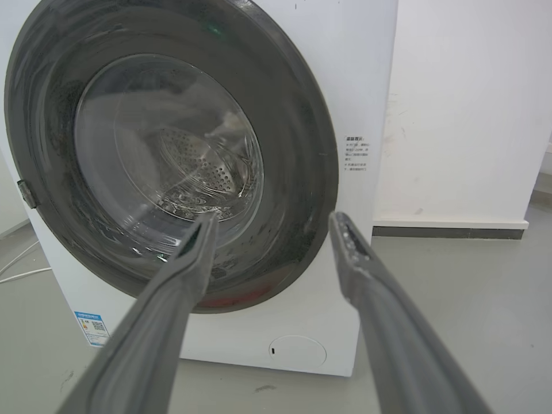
How far away does the spot at pixel [294, 47] sit from the point where this was shot? [cm] Digits only.
30.1
Would you say the spot at pixel [83, 95] or the spot at pixel [459, 157] is farther from the camera?
spot at pixel [459, 157]
Is the spot at pixel [536, 127] less than 170 centimeters out from the lens? True or false?
true
Out of the spot at pixel [142, 99] and the spot at pixel [16, 236], which one is the farther away?
spot at pixel [16, 236]
does the spot at pixel [173, 89] sit further than 60 centimeters away from the lens
True or false?
false
distance the spot at pixel [294, 47] and the spot at pixel [142, 99]
[cm] Digits only.
24.7
Give an estimate of the distance between the spot at pixel [459, 157] and the spot at pixel [536, 127]. [cm] Digits only.
21.8
